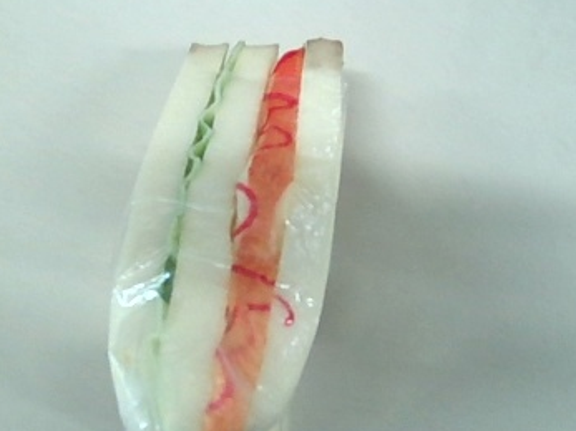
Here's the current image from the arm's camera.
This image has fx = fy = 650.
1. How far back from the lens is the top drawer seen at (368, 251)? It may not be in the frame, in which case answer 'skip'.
skip
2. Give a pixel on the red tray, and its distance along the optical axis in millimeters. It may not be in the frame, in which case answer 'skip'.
skip
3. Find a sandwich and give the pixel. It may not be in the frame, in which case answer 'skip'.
(234, 249)
